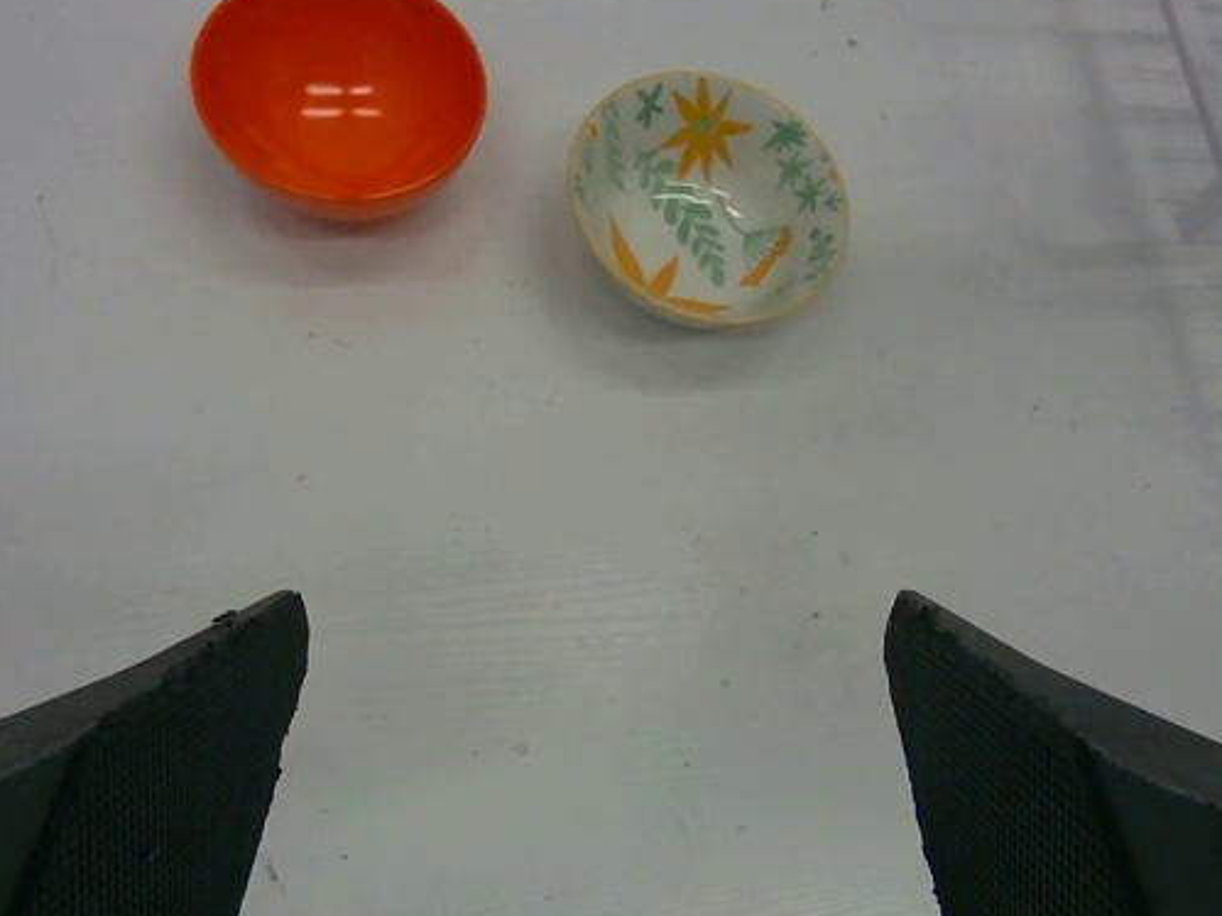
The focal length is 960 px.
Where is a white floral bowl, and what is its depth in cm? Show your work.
Location: (706, 192)
Edges: (616, 92), (802, 307)
Size in the image = sqrt((802 - 616)**2 + (307 - 92)**2) = 284 px
Actual size ~ 12.0 cm
Depth = focal length * actual size / size in the image = 960 * 12.0 / 284 = 40.6 cm
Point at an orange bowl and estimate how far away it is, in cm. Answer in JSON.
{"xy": [336, 77], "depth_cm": 40.2}
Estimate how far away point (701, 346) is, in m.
0.434
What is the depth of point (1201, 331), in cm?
50.0
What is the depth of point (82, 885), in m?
0.089
